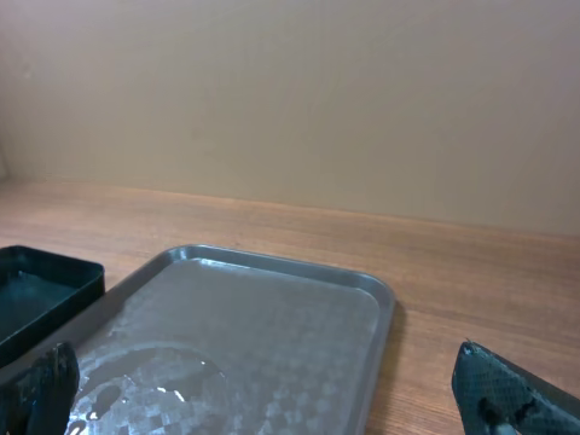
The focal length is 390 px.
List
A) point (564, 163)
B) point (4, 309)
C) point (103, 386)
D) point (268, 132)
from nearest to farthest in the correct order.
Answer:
point (103, 386)
point (4, 309)
point (564, 163)
point (268, 132)

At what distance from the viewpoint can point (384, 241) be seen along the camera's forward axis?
558 mm

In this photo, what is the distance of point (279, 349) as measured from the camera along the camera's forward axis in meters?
0.363

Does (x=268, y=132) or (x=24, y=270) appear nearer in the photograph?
(x=24, y=270)

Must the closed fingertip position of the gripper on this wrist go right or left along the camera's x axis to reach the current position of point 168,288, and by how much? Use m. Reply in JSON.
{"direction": "left", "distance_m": 0.138}

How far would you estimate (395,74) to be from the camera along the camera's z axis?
547mm

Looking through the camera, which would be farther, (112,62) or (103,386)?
(112,62)

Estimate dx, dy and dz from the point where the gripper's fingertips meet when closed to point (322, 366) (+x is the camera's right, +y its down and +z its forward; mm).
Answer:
(34, 96, 249)

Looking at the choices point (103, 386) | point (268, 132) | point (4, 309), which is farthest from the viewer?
point (268, 132)

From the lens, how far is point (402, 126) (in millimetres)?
571

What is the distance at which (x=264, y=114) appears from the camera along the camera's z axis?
636 millimetres

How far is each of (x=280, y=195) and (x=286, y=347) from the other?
14.17 inches

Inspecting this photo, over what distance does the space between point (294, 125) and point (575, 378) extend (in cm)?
46.4

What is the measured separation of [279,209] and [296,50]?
0.827 feet

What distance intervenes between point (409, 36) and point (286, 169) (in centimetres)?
26.6

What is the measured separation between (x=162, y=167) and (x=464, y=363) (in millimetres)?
733

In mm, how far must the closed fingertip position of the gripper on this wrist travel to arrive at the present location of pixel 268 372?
264

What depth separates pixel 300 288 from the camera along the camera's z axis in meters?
0.452

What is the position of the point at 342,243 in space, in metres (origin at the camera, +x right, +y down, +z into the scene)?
(0.072, 0.036, 0.553)

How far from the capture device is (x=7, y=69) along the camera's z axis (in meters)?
0.789

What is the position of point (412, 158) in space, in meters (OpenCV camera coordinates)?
(0.179, -0.086, 0.587)

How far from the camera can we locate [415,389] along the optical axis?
1.054ft

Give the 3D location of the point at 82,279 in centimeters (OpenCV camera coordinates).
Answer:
(-24.2, 7.3, 44.2)

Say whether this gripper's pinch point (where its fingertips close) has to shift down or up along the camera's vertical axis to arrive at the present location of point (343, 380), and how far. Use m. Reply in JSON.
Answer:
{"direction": "down", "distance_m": 0.101}

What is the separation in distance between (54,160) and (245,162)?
0.485 metres

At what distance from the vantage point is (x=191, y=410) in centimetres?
30.3

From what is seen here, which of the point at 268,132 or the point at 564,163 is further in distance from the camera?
the point at 268,132
